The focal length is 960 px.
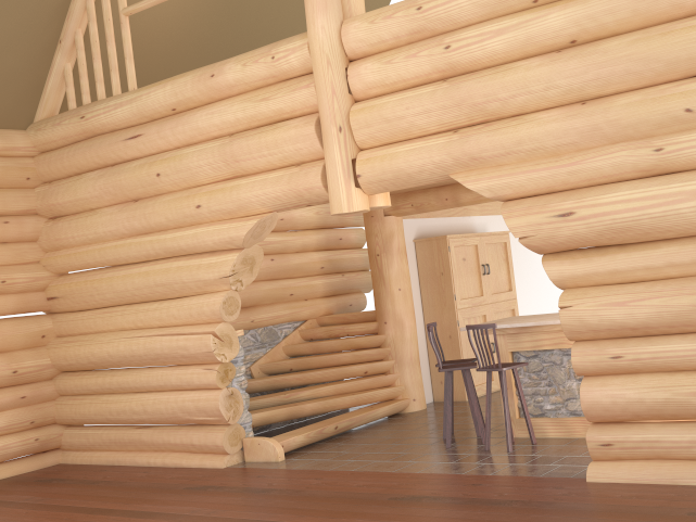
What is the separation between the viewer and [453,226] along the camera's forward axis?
15.0 meters

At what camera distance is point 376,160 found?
930 cm

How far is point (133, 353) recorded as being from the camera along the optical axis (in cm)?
1165

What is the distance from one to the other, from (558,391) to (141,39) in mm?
7461

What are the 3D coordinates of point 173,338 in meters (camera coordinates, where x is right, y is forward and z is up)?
(-2.02, 11.24, -0.89)

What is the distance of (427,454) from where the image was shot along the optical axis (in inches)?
399

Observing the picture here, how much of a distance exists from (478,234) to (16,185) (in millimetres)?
6494

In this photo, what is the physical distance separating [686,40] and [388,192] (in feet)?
11.6

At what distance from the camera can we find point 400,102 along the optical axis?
908cm

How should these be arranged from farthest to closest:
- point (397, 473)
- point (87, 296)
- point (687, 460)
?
point (87, 296) > point (397, 473) > point (687, 460)

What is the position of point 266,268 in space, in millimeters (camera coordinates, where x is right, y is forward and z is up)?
(-1123, 13406, -107)

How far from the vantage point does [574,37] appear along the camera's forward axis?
807cm

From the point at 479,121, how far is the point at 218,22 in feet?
21.8

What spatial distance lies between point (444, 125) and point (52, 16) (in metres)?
5.92

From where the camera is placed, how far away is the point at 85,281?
1235 centimetres

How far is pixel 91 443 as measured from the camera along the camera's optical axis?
40.8ft

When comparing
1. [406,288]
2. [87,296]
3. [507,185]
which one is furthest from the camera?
[406,288]

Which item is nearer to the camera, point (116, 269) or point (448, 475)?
point (448, 475)

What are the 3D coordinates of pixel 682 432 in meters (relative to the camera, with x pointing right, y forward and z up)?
(2.67, 7.55, -1.37)

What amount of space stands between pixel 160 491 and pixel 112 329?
2.84m

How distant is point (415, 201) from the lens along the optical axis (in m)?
13.1

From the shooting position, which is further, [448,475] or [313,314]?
[313,314]

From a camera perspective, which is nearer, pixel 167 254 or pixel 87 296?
pixel 167 254
